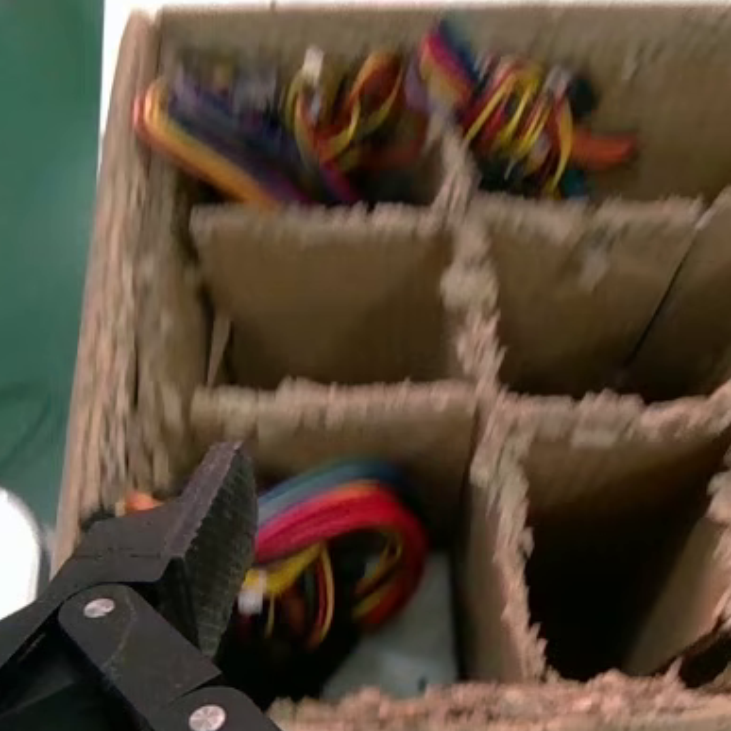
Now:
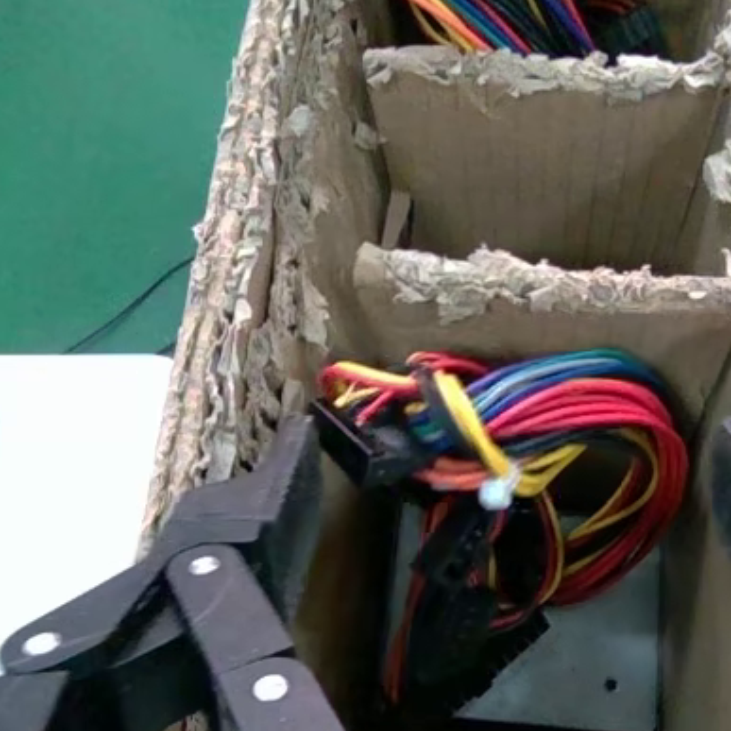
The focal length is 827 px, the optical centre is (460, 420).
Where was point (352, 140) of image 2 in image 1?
[186, 275]
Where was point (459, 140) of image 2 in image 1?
[267, 270]
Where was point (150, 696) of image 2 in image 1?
on the gripper
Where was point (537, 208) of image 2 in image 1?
[330, 315]
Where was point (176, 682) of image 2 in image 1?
on the gripper
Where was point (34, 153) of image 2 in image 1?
out of view
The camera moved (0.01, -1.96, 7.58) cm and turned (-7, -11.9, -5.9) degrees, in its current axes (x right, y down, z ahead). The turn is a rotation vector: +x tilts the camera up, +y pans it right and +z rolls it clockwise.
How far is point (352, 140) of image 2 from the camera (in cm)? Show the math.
In image 1: (186, 275)
Lens distortion: small
With the camera's turn undone = (186, 275) rotated by (7, 11.9, 5.9) degrees = (382, 158)
Parallax in x = 382 - 352 = 30 px
Pixels from centre = 382 - 460 = -78 px
Depth = (focal length * move right - pixels from centre * move ahead) / parallax = (827 * 0.01 - (-78) * 7.58) / 30 = (8.27 - (-591.24)) / 30 = 599.51 / 30 = 20.0 cm
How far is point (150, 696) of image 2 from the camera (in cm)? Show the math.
In image 1: it moves with the camera, so can't triangulate
Depth: about 9.9 cm
